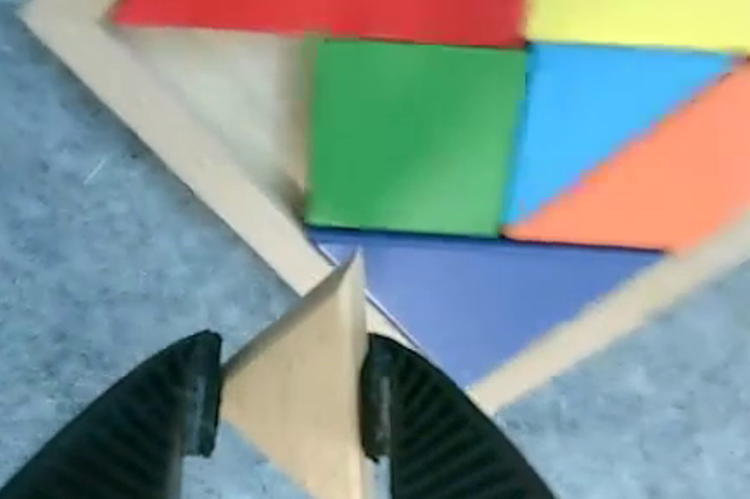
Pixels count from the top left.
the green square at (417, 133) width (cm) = 3.6
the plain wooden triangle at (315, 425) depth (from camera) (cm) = 11.9
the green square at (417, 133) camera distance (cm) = 13.5
